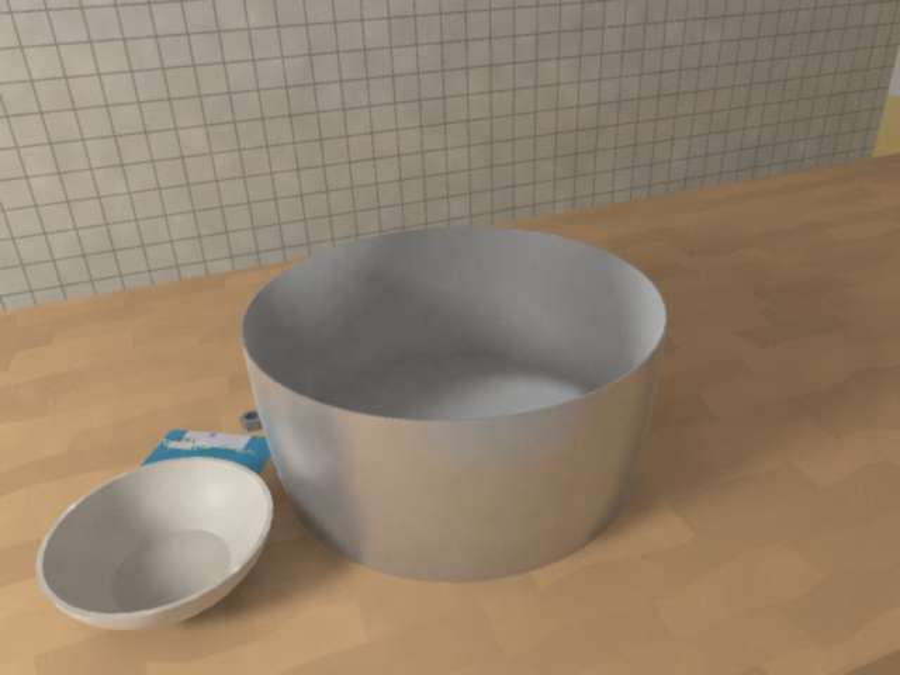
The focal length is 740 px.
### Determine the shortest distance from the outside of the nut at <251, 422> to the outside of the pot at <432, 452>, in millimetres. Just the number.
27

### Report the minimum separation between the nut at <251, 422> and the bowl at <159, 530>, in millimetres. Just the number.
80

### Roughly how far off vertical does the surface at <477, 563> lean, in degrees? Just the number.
8

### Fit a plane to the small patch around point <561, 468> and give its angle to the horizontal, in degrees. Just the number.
87

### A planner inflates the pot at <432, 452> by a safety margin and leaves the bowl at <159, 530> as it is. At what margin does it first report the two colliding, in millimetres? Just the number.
11

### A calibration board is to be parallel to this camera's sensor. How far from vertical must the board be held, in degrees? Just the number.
29

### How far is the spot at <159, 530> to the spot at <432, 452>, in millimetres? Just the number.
200

